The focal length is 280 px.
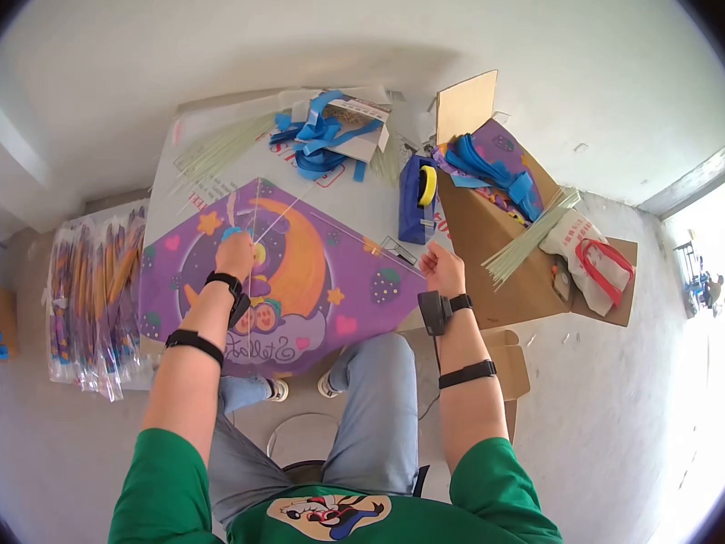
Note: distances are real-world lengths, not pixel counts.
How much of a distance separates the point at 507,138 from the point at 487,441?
36.74 inches

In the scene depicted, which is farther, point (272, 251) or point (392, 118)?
point (392, 118)

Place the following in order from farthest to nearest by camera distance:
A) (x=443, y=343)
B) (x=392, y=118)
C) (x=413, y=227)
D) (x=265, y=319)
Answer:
1. (x=392, y=118)
2. (x=413, y=227)
3. (x=265, y=319)
4. (x=443, y=343)

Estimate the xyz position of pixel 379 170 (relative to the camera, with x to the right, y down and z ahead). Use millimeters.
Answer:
(47, -270, 706)

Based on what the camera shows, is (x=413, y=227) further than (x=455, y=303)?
Yes

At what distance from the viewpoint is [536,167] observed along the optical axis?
2.600ft

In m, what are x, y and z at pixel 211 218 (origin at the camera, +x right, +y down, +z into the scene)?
(-0.354, -0.127, 0.581)

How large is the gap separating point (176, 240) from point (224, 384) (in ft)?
1.21

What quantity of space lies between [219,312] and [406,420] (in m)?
0.38

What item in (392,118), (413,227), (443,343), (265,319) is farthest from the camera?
(392,118)

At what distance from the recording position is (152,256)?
52.1cm

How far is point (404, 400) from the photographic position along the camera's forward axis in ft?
1.60

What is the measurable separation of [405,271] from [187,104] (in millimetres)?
862

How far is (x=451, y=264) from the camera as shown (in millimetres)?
465

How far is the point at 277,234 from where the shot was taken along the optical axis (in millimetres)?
603

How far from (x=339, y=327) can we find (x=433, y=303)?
23.2 centimetres

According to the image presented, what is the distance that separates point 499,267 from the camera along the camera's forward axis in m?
0.63

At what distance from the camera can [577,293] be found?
0.68m

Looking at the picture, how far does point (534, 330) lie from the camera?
46.00 inches

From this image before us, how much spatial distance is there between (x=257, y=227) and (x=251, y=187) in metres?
0.11

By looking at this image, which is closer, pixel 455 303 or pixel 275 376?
pixel 455 303

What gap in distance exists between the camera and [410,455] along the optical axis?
0.45m

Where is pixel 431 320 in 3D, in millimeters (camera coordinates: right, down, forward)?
(108, 75, 420)
